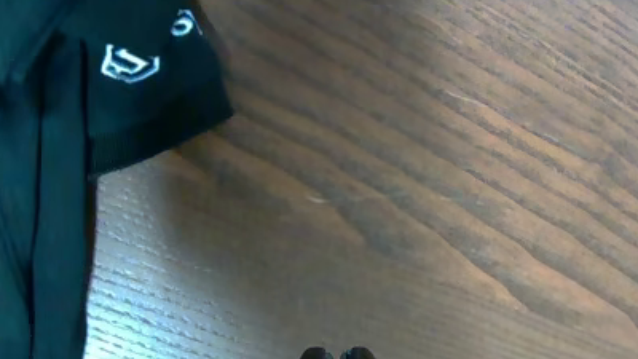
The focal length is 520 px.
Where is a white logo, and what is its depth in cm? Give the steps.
Position in the image: (128, 69)
Opposite edges: (104, 60), (154, 73)
Size in the image = sqrt((154 - 104)**2 + (73 - 60)**2) = 52 px
Actual size ~ 1.5 cm
Distance = focal length * actual size / size in the image = 520 * 1.5 / 52 = 15.0 cm
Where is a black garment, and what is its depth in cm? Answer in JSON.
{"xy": [7, 5], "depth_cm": 13.4}
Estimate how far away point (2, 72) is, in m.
0.135
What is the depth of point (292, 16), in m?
0.189
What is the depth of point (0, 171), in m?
0.145
